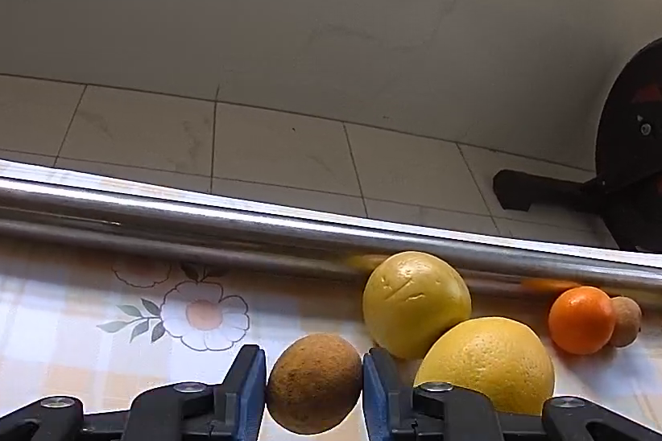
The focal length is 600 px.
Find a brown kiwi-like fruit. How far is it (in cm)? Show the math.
Pixel: (314, 384)
Edges: (314, 334), (314, 434)
Apparent span = 434 - 334 = 100 px
True span ≈ 2.5 cm
Depth = focal length * true span / apparent span = 600 * 2.5 / 100 = 15.0 cm
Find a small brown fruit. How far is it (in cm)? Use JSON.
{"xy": [627, 311], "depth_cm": 29.8}
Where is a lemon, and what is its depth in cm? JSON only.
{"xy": [498, 358], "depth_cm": 21.2}
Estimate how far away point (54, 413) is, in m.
0.091
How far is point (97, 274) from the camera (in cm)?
25.9
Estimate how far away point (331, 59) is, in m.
1.295
